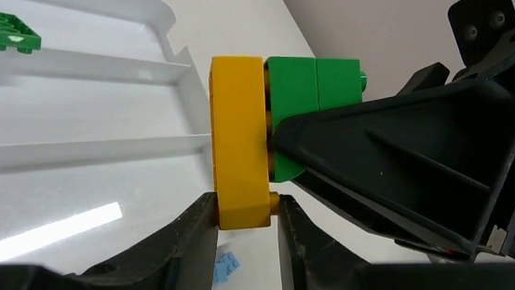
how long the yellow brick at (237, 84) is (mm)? 62 mm
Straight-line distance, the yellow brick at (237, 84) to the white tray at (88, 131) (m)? 0.217 m
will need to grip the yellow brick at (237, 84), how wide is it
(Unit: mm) 19 mm
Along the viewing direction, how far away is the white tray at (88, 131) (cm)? 30.0 cm
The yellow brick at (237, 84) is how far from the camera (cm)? 13.3 cm
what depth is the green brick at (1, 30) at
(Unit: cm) 24.7 cm
